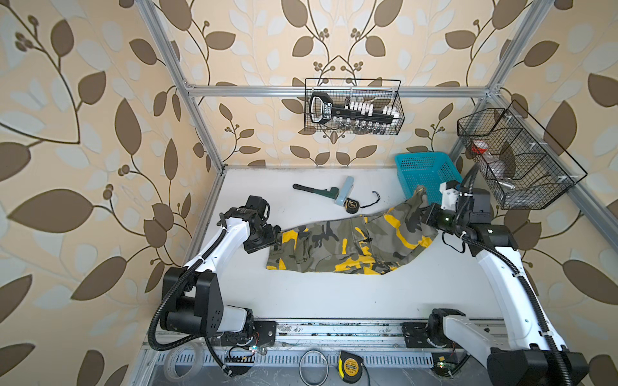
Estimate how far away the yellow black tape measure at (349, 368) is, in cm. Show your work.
Opposite edges: (336, 366), (362, 369)
Real span ≈ 7.4 cm
Span in pixels = √((362 − 336)² + (369 − 366)²) = 26 px
Focal length ≈ 240 px
Distance = focal length × real span ÷ span in pixels = 240 × 7.4 ÷ 26 = 68.3 cm
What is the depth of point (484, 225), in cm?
51.7
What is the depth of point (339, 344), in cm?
74.9
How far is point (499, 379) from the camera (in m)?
0.424
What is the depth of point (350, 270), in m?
0.872
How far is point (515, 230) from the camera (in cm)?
84.6
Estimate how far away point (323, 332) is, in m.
0.769
